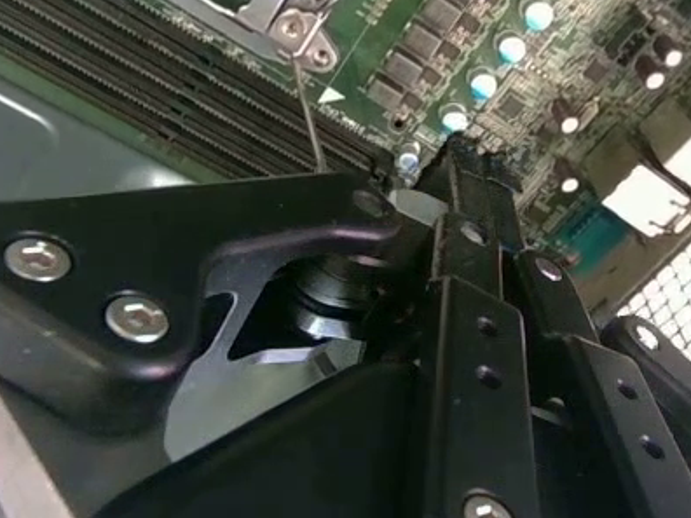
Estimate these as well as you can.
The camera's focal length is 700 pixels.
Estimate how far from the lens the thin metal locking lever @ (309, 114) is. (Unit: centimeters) 21.9 centimeters
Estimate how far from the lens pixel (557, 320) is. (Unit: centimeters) 10.7 centimeters
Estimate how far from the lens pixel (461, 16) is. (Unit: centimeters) 19.9 centimeters
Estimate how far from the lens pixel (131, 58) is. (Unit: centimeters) 21.7 centimeters
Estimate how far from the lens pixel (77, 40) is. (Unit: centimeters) 21.6 centimeters
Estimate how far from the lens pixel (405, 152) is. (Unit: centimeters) 22.4 centimeters
